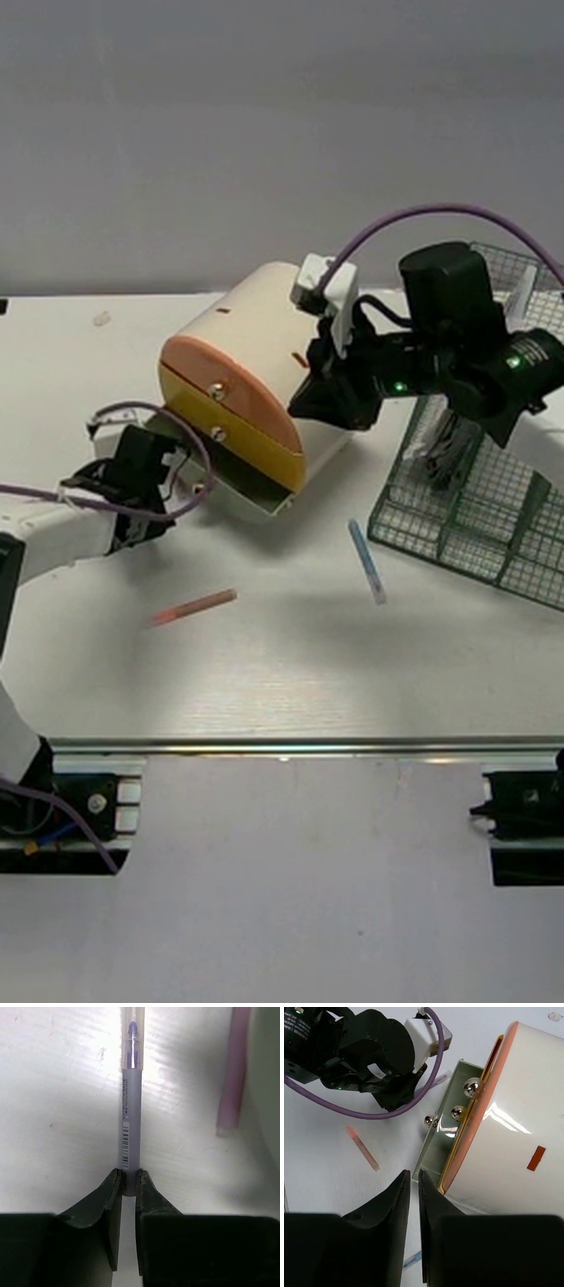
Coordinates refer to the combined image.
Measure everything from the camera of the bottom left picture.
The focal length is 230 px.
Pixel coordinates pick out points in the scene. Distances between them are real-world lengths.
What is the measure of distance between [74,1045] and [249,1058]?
0.333ft

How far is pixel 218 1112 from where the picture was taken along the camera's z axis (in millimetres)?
145

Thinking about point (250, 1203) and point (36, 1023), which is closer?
point (36, 1023)

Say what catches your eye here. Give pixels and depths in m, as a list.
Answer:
- pen (130, 1111): 0.132 m

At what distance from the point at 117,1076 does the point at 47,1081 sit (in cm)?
4.2

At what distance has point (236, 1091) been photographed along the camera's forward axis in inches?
5.44

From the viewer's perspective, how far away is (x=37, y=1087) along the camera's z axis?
138 millimetres

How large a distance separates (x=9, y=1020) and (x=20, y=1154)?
7.8cm

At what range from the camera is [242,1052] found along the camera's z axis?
13.5 centimetres

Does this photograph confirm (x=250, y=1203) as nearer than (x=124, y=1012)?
No

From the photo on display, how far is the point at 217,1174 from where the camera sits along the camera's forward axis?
155 millimetres

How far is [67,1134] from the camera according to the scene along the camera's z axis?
5.71 inches

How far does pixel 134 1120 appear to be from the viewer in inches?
5.26

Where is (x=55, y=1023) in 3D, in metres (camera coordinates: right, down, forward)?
(-0.048, -0.070, 0.132)

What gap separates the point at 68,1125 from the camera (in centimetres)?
14.4

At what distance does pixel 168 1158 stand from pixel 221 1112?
0.043m

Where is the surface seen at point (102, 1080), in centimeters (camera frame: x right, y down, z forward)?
(-2.3, -4.0, 14.0)
